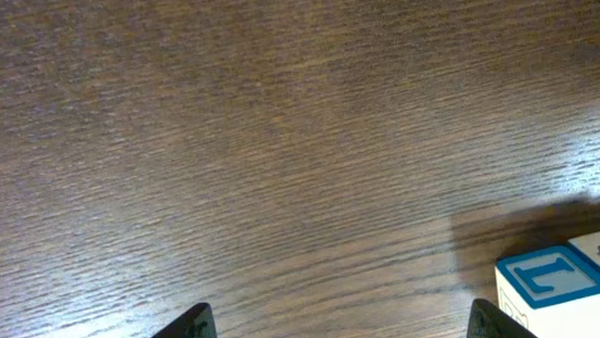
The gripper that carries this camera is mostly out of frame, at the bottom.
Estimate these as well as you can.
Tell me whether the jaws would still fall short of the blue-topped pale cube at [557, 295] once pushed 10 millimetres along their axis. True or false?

True.

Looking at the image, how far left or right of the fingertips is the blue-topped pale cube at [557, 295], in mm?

Right by 73 millimetres.

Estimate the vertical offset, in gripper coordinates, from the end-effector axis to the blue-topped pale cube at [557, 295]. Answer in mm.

Down by 24 millimetres.

